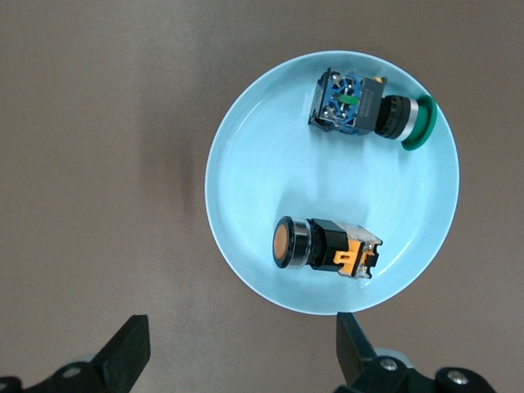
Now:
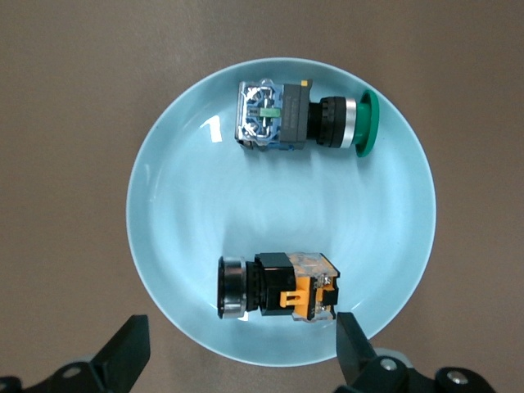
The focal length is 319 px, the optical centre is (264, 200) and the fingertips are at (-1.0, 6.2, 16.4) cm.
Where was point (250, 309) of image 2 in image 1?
[308, 262]
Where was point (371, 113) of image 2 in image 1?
[430, 116]
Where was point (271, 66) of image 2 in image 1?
[351, 59]
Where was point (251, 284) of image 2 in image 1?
[313, 242]
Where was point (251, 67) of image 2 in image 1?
[335, 56]
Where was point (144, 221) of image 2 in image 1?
[215, 178]
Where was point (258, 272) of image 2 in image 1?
[318, 233]
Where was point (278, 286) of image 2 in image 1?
[336, 246]
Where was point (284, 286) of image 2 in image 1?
[341, 247]
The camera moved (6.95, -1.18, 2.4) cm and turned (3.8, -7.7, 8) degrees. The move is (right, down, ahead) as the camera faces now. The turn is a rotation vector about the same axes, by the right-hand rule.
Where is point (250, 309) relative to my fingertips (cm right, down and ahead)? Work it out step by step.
Match in image 1: (308, 262)
Lens distortion: small
Without the rotation = (308, 262) rotated by (-3.8, 7.7, -8) degrees = (364, 276)
Parallax in x = 364 - 250 = 114 px
Pixels from centre = 364 - 264 = 100 px
Depth = (focal length × move right - pixels from centre × move ahead) / parallax = (319 × 6.95 - 100 × 2.4) / 114 = (2217.05 - 240) / 114 = 1977.05 / 114 = 17.3 cm
Right of the camera = (x - centre x) × depth / focal length = (250 - 264) × 17.3 / 319 = -0.8 cm
Down from the camera = (y - centre y) × depth / focal length = (309 - 200) × 17.3 / 319 = 5.9 cm
Offset = (right, down, depth) - fingertips = (-0.8, 5.9, 17.3) - (-1.0, 6.2, 16.4) = (0.2, -0.3, 0.9) cm
If I closed now, would that point be between the fingertips? maybe
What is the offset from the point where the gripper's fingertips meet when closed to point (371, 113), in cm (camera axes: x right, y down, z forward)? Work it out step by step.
Match in image 1: (430, 116)
Lens distortion: small
Without the rotation = (430, 116) rotated by (-3.8, 7.7, -8) degrees = (472, 106)
Parallax in x = 472 - 371 = 101 px
Pixels from centre = 472 - 264 = 208 px
Depth = (focal length × move right - pixels from centre × move ahead) / parallax = (319 × 6.95 - 208 × 2.4) / 101 = (2217.05 - 499.2) / 101 = 1717.85 / 101 = 17.0 cm
Right of the camera = (x - centre x) × depth / focal length = (371 - 264) × 17.0 / 319 = 5.7 cm
Down from the camera = (y - centre y) × depth / focal length = (113 - 200) × 17.0 / 319 = -4.6 cm
Offset = (right, down, depth) - fingertips = (5.7, -4.6, 17.0) - (-1.0, 6.2, 16.4) = (6.7, -10.8, 0.6) cm
If I closed now, would that point be between the fingertips? no
